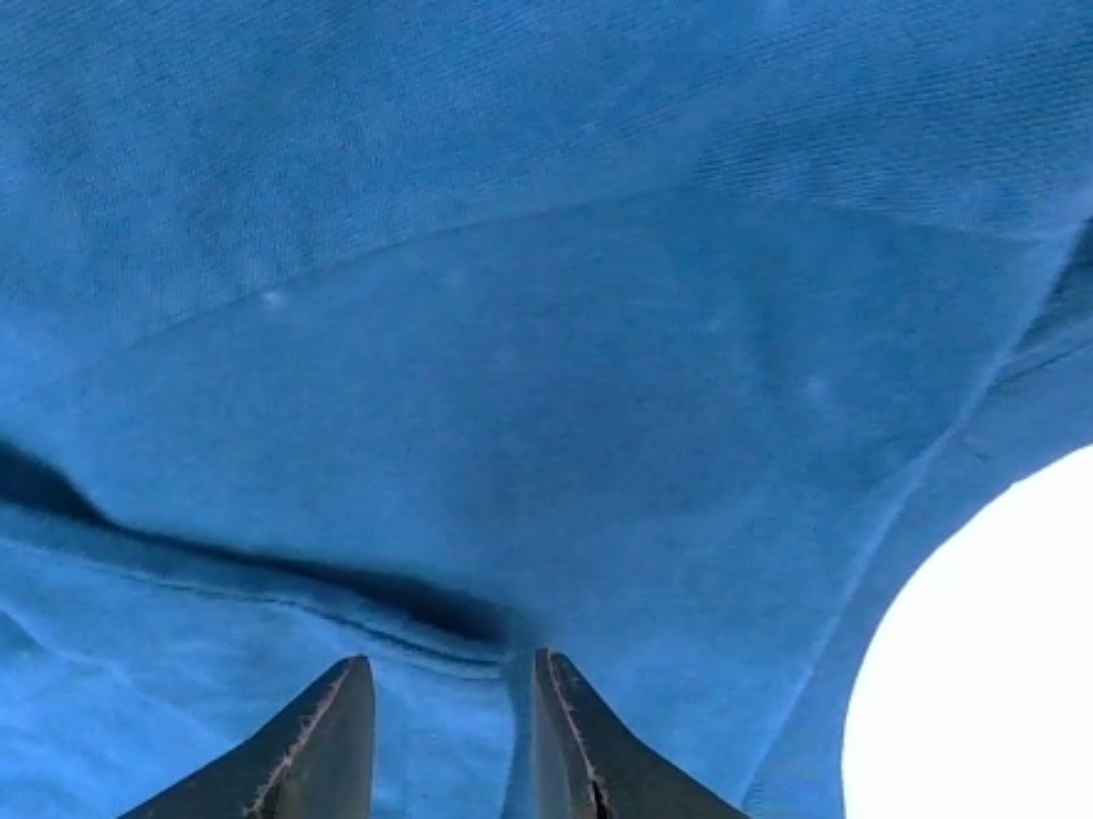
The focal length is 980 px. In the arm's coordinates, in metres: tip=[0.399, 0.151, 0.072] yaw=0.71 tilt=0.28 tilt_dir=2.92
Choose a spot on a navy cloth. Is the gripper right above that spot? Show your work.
Navy cloth: at (193, 326)
Going straight down, the gripper lands at: (487, 546)
Error right in the image ≈ -0.046 m
Error up in the image ≈ 0.041 m
Image right, in the arm's axes = (cos(yaw), sin(yaw)) = (cos(0.71), sin(0.71)) = (0.758, 0.652)
Image up, in the arm's axes = (-sin(yaw), cos(yaw)) = (-0.652, 0.758)
Move = error right × image right + error up × image up = -0.046 × (0.758, 0.652) + 0.041 × (-0.652, 0.758) = (-0.062, 0.001) m
New position = tip + move = (0.399, 0.151) + (-0.062, 0.001) = (0.337, 0.152) m
Distance to move = √((-0.062)² + 0.001²) = 0.062 m
Lined up (within 0.02 m)? 0.062 ≥ 0.02, so no
